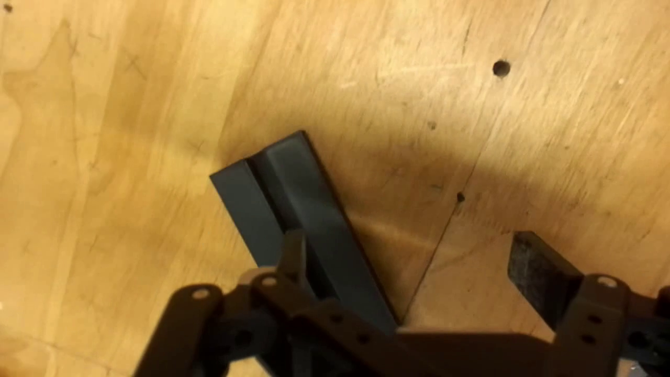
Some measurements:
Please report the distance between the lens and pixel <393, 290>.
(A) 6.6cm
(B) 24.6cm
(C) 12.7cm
(B)
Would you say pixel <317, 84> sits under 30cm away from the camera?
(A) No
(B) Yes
(B)
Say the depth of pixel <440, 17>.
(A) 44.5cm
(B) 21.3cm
(B)
